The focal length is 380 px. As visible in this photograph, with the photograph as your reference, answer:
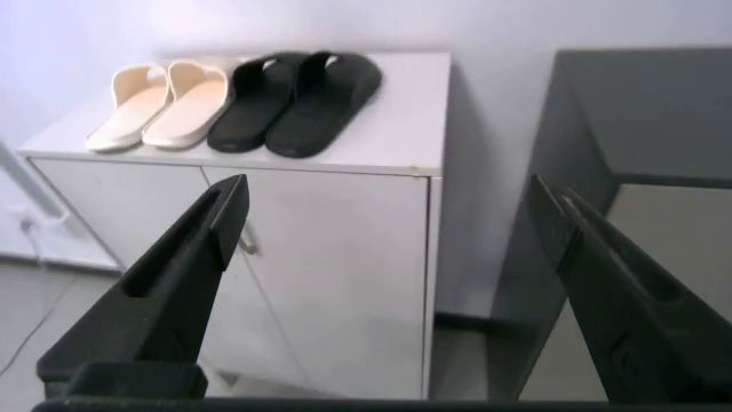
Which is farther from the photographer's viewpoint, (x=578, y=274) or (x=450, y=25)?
(x=450, y=25)

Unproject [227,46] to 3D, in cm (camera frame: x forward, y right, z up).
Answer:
(67.9, -24.8, 29.0)

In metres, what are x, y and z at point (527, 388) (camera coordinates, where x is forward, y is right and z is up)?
(0.728, 0.324, -0.361)

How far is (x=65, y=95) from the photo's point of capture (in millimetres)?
819

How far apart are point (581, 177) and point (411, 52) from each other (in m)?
0.34

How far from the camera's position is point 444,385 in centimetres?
103.9

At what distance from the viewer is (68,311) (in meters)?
1.29

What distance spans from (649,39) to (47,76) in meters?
1.14

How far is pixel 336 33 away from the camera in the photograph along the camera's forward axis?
2.097 feet

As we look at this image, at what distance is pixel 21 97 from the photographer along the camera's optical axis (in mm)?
848

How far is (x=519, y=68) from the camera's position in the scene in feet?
2.07

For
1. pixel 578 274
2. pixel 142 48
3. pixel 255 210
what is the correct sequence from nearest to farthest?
pixel 578 274, pixel 255 210, pixel 142 48

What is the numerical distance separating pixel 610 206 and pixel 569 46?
338 millimetres

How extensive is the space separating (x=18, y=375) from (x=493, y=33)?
162.4 centimetres

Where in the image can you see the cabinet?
(343, 252)

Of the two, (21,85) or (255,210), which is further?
(21,85)

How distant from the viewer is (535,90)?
65.2 cm

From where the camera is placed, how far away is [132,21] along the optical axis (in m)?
0.68
